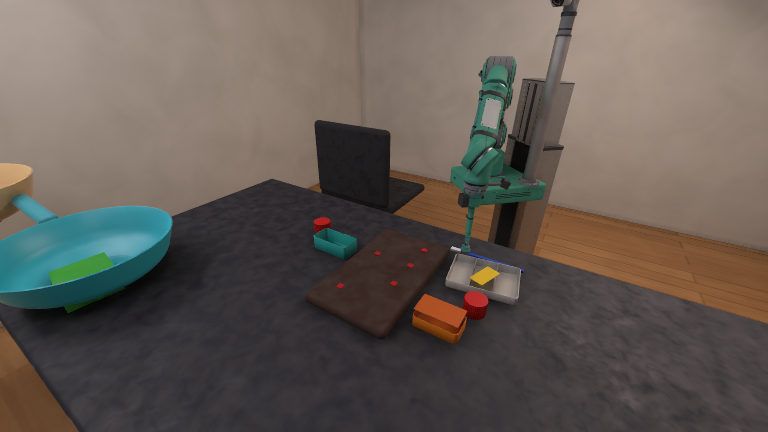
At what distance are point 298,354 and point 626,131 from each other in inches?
119.58

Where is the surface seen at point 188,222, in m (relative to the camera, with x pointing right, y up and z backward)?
(-0.777, -0.026, -1.259)

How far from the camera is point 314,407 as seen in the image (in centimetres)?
61.7

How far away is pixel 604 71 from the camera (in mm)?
2514

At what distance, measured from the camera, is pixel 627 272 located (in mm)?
2182

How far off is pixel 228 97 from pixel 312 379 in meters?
2.38

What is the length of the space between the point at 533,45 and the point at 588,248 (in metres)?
1.75

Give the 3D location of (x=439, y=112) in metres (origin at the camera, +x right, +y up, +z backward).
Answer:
(0.588, 1.096, -3.354)

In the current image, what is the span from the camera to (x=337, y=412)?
609 mm

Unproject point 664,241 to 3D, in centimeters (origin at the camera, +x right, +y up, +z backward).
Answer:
(225.5, -20.5, -254.7)

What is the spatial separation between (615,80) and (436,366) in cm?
285.2

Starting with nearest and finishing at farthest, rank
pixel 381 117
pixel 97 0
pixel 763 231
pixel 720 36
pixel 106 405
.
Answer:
pixel 106 405, pixel 97 0, pixel 720 36, pixel 763 231, pixel 381 117

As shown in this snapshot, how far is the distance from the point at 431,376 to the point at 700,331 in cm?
70.7

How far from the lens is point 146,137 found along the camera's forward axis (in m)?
2.02

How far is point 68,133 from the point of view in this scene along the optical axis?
5.615 ft

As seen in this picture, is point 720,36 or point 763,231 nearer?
point 720,36

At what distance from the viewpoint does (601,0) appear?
7.757 feet

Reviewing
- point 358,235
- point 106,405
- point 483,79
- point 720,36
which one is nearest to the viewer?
point 106,405

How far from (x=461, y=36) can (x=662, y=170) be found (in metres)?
2.05

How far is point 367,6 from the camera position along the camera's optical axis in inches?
130.69

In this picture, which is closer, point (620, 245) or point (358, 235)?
point (358, 235)

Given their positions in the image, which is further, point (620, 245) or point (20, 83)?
point (620, 245)

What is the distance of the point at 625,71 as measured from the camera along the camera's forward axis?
2448mm
